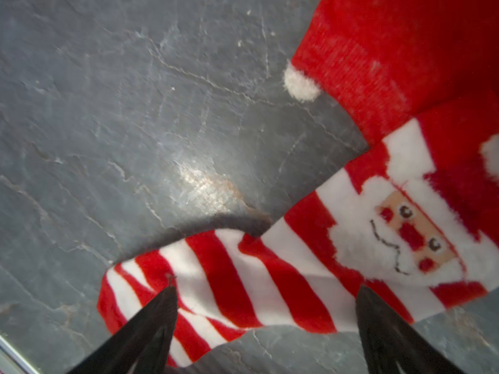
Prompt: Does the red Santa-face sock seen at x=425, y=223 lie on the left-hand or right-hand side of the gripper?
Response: Right

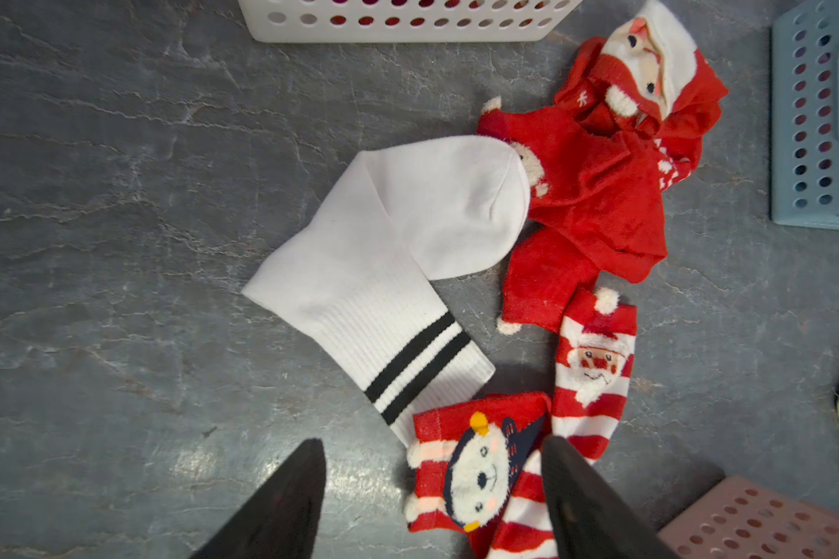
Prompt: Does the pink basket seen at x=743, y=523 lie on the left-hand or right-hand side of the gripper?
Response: Right

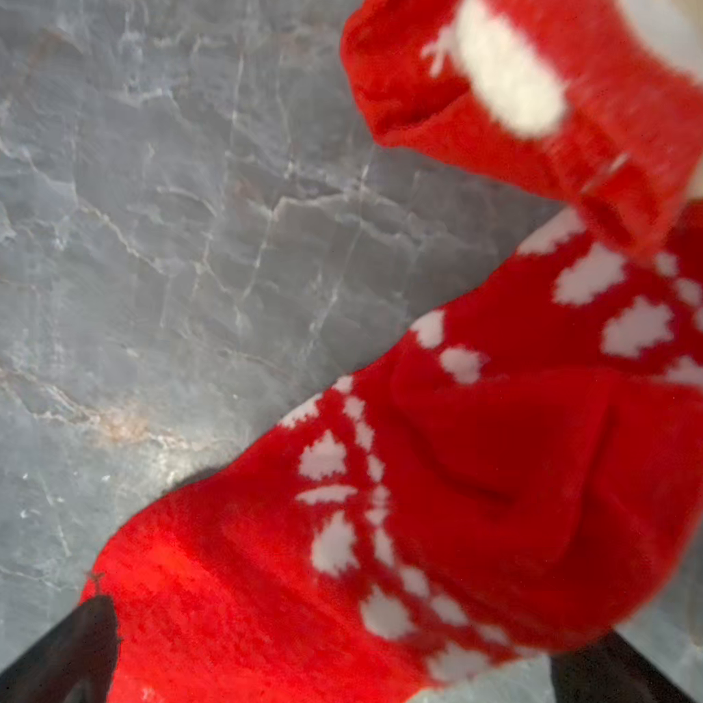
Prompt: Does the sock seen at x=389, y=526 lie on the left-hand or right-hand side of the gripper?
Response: Right

